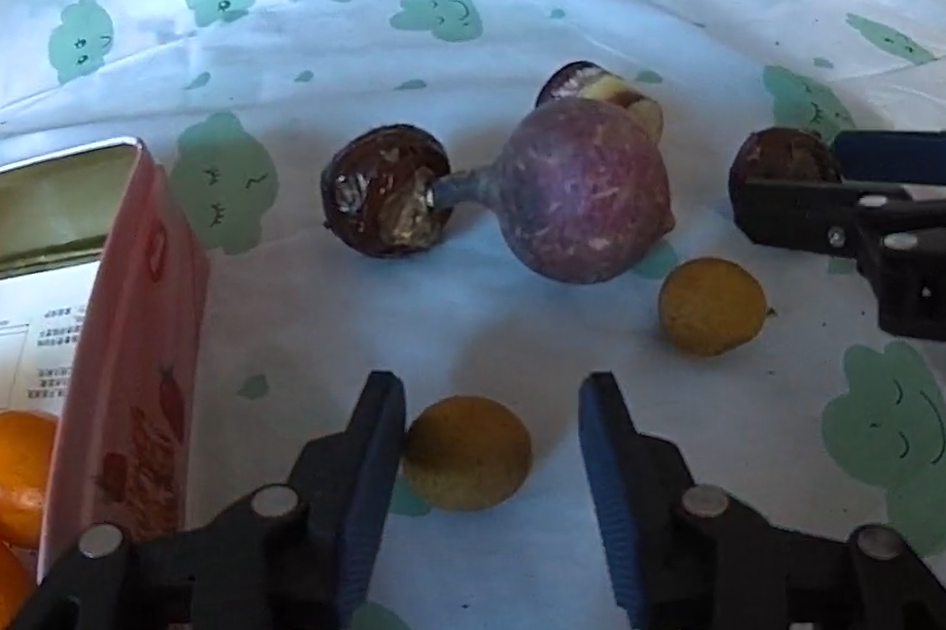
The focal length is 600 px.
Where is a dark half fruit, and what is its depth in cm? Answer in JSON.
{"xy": [388, 189], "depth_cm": 15.5}
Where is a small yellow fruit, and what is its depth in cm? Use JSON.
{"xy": [467, 451], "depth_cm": 11.5}
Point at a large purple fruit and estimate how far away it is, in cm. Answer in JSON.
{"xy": [584, 189], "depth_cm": 13.6}
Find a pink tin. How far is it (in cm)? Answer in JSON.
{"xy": [135, 354], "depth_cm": 11.4}
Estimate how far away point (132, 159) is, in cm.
14.5
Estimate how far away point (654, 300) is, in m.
0.16
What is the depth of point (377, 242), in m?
0.16
